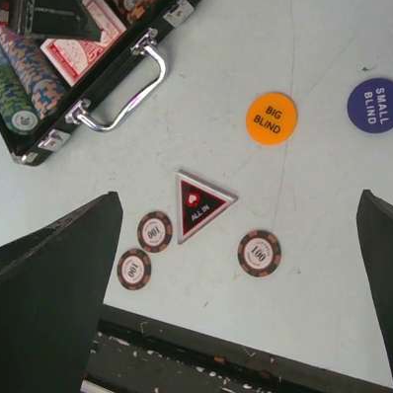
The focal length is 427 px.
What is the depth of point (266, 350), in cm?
35.8
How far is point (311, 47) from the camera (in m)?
0.391
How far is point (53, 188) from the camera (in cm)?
48.7
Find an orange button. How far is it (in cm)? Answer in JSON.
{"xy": [271, 119], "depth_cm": 39.2}
